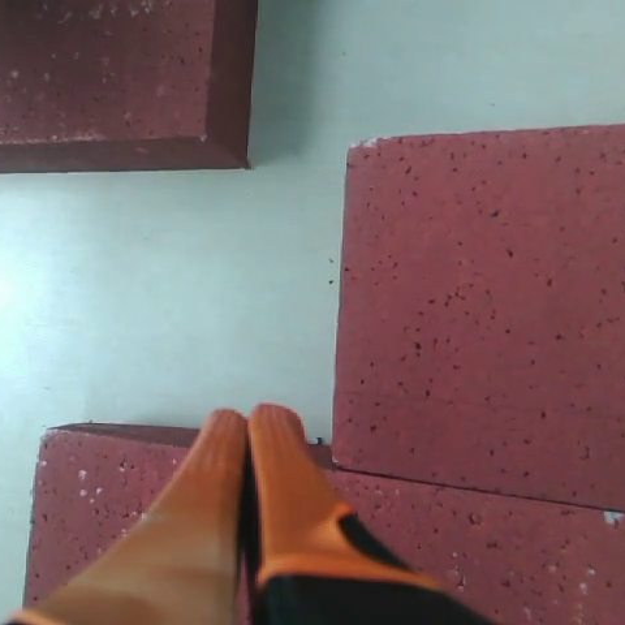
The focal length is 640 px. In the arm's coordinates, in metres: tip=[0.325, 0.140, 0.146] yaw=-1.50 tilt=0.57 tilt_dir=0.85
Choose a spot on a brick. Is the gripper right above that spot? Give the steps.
Brick: at (505, 341)
Spot straight below the gripper: (376, 390)
Offset right in the picture ≈ 0.041 m
Offset up in the picture ≈ 0.018 m
Picture right, in the arm's axes = (cos(yaw), sin(yaw)) = (cos(-1.50), sin(-1.50)) = (0.071, -0.997)
Picture up, in the arm's axes = (-sin(yaw), cos(yaw)) = (0.997, 0.071)
Move = offset right * picture right + offset up * picture up = 0.041 * (0.071, -0.997) + 0.018 * (0.997, 0.071) = (0.021, -0.040) m
New position = tip + move = (0.325, 0.140) + (0.021, -0.040) = (0.346, 0.100) m
Distance to move = sqrt(0.021^2 + (-0.040)^2) = 0.045 m
Lined up (within 0.02 m)? 0.045 >= 0.02, so no
